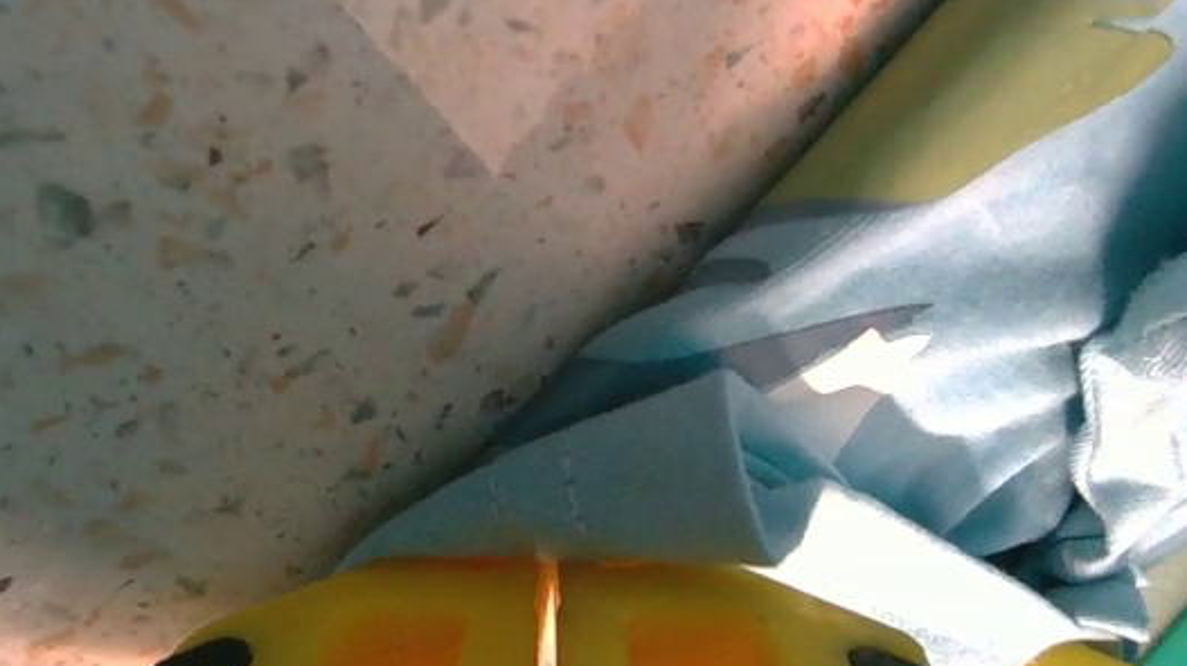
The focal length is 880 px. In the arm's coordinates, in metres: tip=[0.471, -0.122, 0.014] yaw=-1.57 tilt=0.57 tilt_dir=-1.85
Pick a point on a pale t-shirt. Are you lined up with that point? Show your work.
Pale t-shirt: at (940, 345)
Going straight down, the gripper lands at: (534, 536)
Offset right in the picture ≈ 0.052 m
Offset up in the picture ≈ 0.009 m
Picture right, in the arm's axes = (cos(yaw), sin(yaw)) = (cos(-1.57), sin(-1.57)) = (0.001, -1.000)
Picture up, in the arm's axes = (-sin(yaw), cos(yaw)) = (1.000, 0.001)
Move = offset right × picture right + offset up × picture up = 0.052 × (0.001, -1.000) + 0.009 × (1.000, 0.001) = (0.009, -0.052) m
Target = tip + move = (0.471, -0.122) + (0.009, -0.052) = (0.480, -0.174) m
Distance to move = √(0.009² + (-0.052)²) = 0.053 m
Lined up (within 0.02 m)? 0.053 ≥ 0.02, so no
